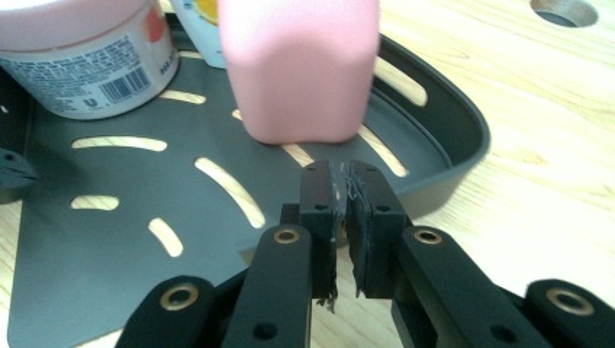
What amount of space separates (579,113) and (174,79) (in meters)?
0.259

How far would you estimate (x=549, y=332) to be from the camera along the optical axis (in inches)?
2.06

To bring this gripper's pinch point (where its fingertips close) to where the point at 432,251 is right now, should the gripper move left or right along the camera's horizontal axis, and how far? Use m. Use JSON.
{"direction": "right", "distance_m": 0.018}

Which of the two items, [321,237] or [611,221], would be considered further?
[611,221]

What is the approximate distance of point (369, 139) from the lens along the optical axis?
183 mm

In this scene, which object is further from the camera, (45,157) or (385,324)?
(45,157)

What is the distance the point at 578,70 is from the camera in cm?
21.6

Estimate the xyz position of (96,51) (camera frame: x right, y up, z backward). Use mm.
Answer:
(-104, 61, -155)

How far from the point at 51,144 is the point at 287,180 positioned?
0.140 metres

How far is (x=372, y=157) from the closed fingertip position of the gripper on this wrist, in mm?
71

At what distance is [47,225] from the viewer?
0.507 feet

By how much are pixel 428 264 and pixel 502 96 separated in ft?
0.614

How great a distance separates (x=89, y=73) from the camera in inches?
6.36

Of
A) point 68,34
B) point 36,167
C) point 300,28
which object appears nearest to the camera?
point 300,28

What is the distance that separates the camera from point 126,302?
13.6 cm

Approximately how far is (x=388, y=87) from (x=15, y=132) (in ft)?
0.704

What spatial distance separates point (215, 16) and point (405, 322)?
0.585ft

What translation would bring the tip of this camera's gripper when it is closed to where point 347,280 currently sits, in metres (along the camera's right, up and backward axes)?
(0.009, -0.038, -0.026)

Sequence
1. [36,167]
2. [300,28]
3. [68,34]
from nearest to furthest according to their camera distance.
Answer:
[300,28] → [68,34] → [36,167]

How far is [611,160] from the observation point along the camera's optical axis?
0.176 m

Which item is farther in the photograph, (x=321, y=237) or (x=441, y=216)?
(x=441, y=216)

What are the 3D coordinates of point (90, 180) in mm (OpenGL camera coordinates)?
(-116, -3, -168)

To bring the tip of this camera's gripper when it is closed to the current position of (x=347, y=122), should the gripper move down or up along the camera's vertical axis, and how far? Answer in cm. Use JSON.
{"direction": "up", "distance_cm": 3.5}

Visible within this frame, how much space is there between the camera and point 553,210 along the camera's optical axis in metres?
0.160

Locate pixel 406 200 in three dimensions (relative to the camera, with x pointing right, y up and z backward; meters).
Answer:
(0.041, -0.011, -0.129)

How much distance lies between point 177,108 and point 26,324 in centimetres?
12.8

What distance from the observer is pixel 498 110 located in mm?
196
